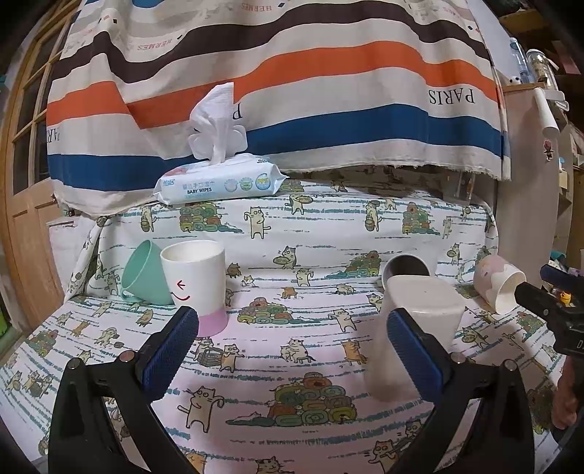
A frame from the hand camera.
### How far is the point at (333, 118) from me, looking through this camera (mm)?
360 millimetres

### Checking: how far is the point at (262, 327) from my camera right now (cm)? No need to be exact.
27 centimetres

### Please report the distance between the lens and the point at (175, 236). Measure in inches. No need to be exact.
14 inches

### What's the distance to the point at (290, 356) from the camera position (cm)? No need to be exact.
22 centimetres

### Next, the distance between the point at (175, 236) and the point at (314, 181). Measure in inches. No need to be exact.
12 inches

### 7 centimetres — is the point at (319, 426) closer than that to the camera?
No

